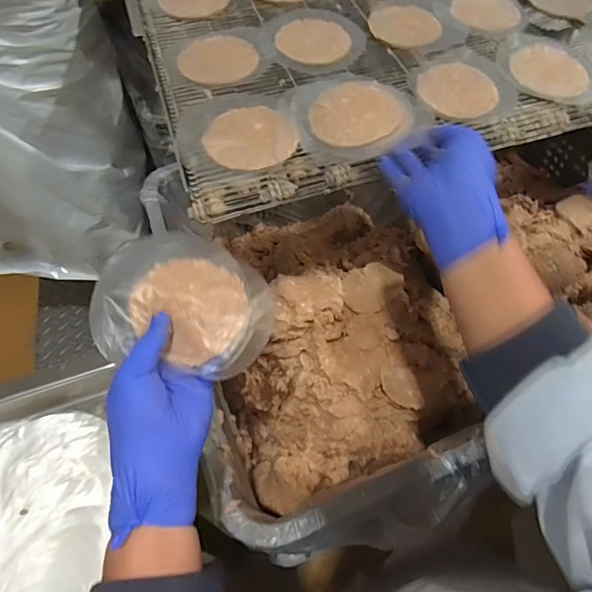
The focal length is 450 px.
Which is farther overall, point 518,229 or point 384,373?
point 518,229

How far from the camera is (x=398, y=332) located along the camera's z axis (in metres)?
0.573

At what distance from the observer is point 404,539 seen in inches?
16.48

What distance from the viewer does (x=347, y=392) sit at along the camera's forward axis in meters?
0.561

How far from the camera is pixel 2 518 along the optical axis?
44.9 cm

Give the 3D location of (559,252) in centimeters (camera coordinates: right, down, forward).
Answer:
(35.8, -5.9, 59.3)

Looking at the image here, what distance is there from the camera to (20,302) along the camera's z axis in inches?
67.11

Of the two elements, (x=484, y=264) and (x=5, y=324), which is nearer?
(x=484, y=264)

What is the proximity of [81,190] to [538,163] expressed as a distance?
2.764 ft

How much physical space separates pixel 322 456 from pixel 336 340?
0.138m

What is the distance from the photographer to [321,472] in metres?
0.547

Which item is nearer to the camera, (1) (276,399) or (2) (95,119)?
(1) (276,399)

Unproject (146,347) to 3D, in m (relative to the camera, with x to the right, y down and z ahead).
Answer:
(-0.110, 0.037, 0.352)

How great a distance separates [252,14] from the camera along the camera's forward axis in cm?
54.1

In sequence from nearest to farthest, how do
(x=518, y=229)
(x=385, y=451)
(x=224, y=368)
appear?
(x=224, y=368) < (x=385, y=451) < (x=518, y=229)

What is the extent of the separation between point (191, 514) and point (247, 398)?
11.03 inches

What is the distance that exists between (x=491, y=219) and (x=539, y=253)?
0.350 m

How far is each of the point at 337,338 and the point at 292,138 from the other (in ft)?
0.884

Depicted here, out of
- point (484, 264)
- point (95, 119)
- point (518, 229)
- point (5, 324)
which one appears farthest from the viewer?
point (5, 324)

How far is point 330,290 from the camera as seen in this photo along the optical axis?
23.48 inches

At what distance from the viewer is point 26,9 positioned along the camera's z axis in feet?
1.933

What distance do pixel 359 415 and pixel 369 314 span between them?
123 millimetres

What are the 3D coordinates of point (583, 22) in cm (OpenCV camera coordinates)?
(36.1, -34.1, 51.6)
